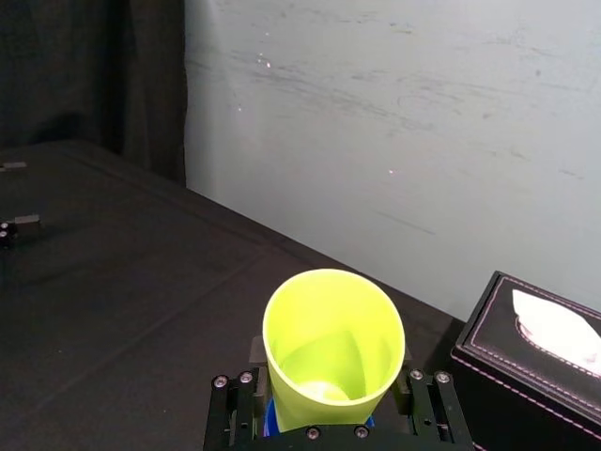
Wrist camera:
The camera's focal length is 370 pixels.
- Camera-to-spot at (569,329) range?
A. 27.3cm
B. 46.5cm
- A
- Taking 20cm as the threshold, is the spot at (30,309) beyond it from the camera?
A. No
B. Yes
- B
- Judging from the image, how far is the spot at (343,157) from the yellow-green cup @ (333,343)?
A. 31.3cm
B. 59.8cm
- B
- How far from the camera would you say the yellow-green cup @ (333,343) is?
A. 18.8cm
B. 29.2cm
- A
